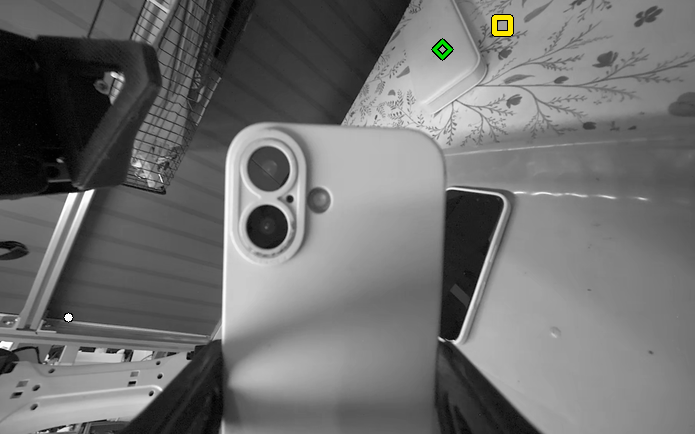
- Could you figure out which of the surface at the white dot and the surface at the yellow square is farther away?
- The surface at the white dot is the farther one.
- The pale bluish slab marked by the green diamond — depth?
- It's roughly 37.5 centimeters from the lens.
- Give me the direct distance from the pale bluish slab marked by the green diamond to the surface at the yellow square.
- It's about 7.5 centimeters.
